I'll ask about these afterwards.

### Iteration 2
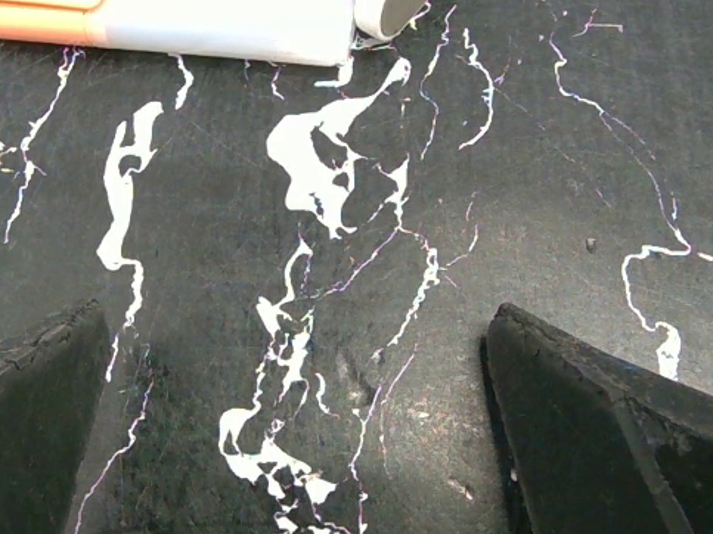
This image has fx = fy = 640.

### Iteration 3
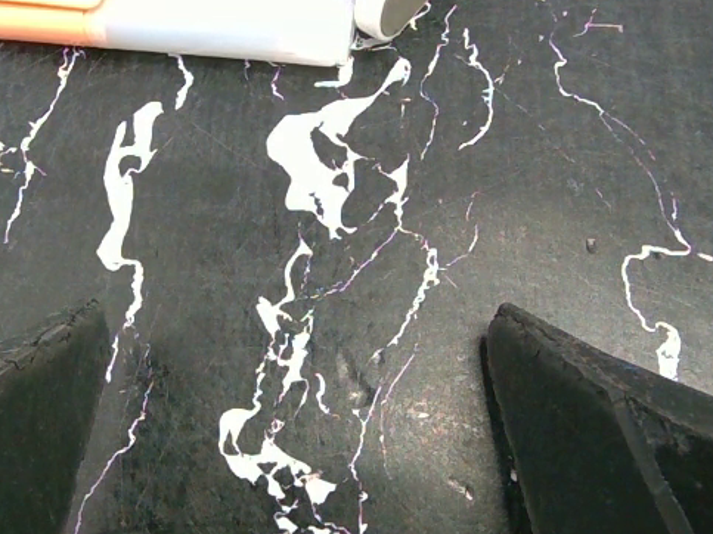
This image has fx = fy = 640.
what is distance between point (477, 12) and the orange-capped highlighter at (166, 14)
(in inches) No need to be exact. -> 4 inches
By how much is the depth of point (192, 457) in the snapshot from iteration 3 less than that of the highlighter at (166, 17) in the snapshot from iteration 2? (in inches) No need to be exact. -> 1 inch
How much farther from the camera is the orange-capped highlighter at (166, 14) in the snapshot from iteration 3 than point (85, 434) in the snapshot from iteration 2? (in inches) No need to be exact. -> 2 inches
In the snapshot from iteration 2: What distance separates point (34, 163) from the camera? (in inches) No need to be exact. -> 7 inches
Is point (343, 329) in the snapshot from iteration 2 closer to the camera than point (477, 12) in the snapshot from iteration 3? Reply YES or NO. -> YES
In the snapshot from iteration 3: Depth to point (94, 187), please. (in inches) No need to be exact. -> 7 inches
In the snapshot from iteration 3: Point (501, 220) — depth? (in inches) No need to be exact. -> 7 inches
